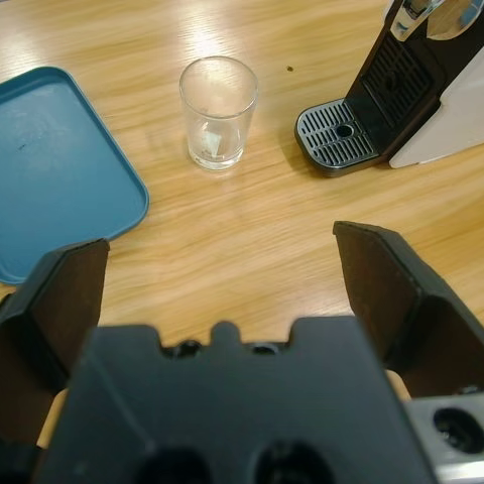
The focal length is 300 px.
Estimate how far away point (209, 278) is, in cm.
30.4
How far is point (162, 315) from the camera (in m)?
0.290
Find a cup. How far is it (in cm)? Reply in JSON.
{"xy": [220, 91], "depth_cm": 31.4}
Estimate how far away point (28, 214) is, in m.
0.311
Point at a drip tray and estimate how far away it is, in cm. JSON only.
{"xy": [332, 136], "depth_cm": 33.2}
